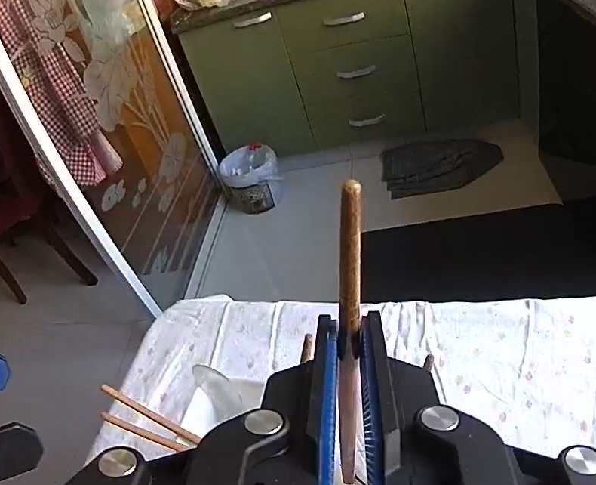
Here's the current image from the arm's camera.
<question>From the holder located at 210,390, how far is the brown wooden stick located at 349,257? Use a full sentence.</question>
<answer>The 3D distance between the holder located at 210,390 and the brown wooden stick located at 349,257 comes to 8.1 inches.</answer>
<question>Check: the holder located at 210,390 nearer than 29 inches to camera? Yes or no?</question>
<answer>yes</answer>
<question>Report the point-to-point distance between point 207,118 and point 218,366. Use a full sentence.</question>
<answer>distance from point 207,118 to point 218,366 is roughly 62.8 inches</answer>
